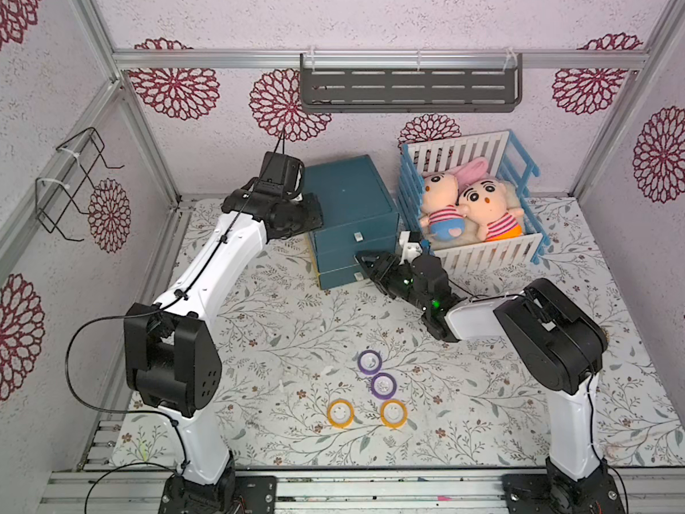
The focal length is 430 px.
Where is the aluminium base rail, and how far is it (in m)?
(450, 498), 0.770 m
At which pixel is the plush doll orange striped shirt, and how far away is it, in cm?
(485, 202), 102.2 cm
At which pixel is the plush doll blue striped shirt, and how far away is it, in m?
(448, 224), 1.031 m
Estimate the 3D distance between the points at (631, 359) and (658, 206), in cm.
34.7
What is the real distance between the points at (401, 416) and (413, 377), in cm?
8.7
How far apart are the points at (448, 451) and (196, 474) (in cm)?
45.3
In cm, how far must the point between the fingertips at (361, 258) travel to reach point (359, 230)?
7.2
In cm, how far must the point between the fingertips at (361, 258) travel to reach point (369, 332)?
17.0
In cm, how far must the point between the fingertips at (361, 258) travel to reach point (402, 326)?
18.4
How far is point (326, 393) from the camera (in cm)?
87.9
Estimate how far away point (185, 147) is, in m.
1.15
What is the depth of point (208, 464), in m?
0.61
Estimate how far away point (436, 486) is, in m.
0.78
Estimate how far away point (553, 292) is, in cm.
58.8
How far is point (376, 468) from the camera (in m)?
0.79
